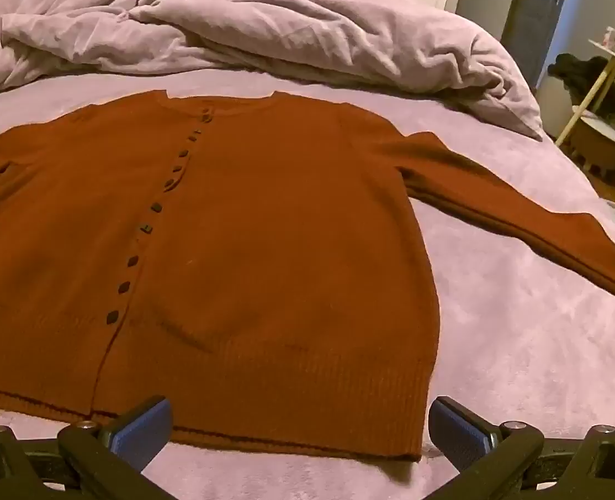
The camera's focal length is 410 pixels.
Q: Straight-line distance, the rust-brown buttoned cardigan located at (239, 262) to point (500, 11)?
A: Roughly 417.1 centimetres in a straight line.
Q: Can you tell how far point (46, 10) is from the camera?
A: Close to 85.1 centimetres.
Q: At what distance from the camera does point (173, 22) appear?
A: Maybe 71.0 centimetres.
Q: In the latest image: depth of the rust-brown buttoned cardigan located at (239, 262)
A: The depth is 32.5 centimetres.
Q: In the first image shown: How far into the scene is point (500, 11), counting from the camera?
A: It's about 318.6 centimetres away.
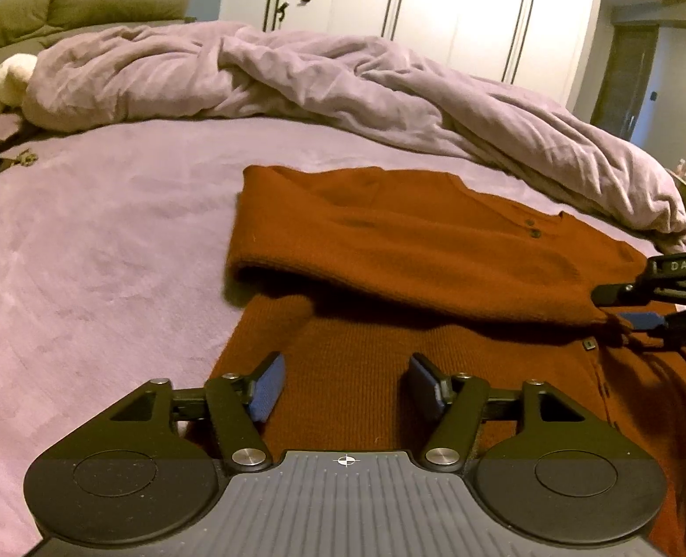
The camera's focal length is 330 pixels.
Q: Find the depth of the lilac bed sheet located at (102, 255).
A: Maybe 20.8 centimetres.
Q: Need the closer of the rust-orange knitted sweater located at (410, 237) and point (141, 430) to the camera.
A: Going with point (141, 430).
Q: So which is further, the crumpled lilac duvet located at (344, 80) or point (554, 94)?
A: It would be point (554, 94).
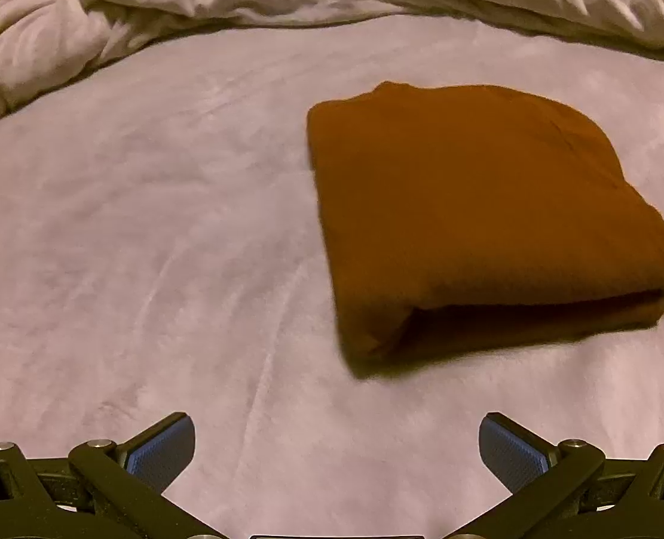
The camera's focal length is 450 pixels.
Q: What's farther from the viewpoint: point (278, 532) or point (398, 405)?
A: Point (398, 405) is further.
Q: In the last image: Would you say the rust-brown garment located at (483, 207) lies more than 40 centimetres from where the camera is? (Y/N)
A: N
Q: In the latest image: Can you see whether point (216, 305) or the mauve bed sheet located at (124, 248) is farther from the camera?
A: The mauve bed sheet located at (124, 248), it's more distant.
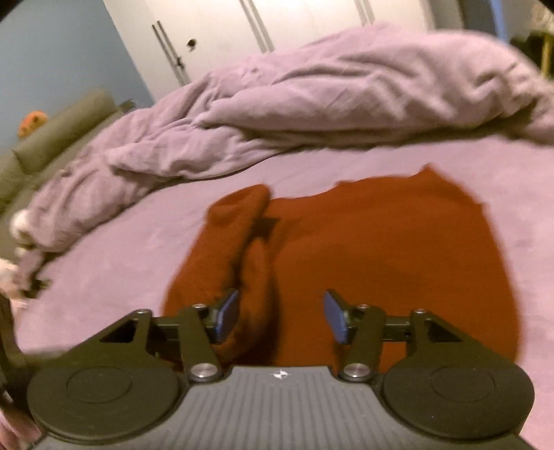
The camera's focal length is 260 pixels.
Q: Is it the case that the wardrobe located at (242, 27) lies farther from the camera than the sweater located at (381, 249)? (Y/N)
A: Y
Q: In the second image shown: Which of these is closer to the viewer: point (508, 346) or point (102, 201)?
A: Point (508, 346) is the nearer one.
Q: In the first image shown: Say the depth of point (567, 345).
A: Looks like 29.7 centimetres.
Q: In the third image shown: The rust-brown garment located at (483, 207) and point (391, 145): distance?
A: Just about 9.6 centimetres.
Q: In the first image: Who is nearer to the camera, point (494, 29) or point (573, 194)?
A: Point (573, 194).
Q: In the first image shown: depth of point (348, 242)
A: 35.6 centimetres from the camera.
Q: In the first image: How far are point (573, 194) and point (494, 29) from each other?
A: I get 375.7 centimetres.
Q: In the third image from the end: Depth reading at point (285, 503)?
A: Approximately 4.8 centimetres.
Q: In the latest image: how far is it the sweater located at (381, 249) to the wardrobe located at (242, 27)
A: Roughly 210.6 centimetres.
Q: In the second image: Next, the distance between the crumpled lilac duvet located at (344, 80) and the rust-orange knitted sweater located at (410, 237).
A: About 47.3 centimetres, straight-line.
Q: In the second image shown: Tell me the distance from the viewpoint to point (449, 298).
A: About 17.9 centimetres.
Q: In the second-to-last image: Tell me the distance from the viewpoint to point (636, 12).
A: 43.4 centimetres from the camera.
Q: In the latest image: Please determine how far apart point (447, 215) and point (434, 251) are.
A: Looks like 4.7 centimetres.
